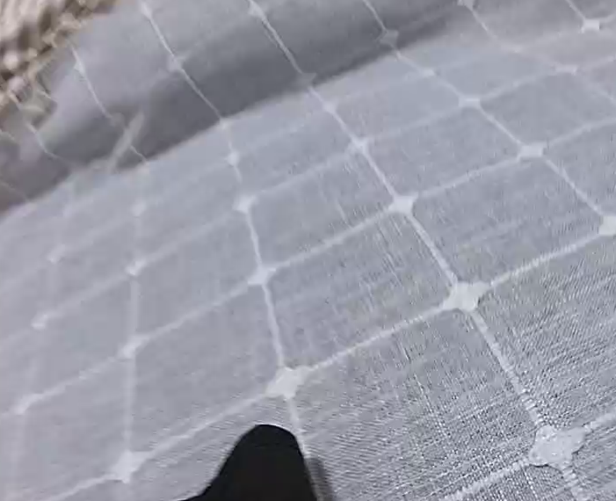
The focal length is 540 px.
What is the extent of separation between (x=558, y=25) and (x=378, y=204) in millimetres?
232

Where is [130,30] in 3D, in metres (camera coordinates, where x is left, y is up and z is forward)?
(0.142, 0.183, 0.396)

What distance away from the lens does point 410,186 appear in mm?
255

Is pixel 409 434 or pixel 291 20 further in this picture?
pixel 291 20

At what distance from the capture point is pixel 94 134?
413mm

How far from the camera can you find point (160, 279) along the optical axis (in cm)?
27.3

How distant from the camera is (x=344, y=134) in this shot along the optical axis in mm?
318

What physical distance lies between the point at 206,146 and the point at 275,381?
9.16 inches

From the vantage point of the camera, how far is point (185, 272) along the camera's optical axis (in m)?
0.27

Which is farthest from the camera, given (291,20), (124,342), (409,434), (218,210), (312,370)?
(291,20)

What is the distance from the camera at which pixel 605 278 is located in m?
0.17

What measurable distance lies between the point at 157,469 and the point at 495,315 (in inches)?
5.28

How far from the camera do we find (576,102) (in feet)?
0.89

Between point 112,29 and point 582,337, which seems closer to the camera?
point 582,337

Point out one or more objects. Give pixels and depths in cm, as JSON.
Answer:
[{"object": "light blue checked bedspread", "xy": [493, 224], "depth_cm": 21.6}]

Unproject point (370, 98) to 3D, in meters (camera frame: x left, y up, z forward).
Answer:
(-0.038, 0.101, 0.345)

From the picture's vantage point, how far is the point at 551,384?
5.97 inches

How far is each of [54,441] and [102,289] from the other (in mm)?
97
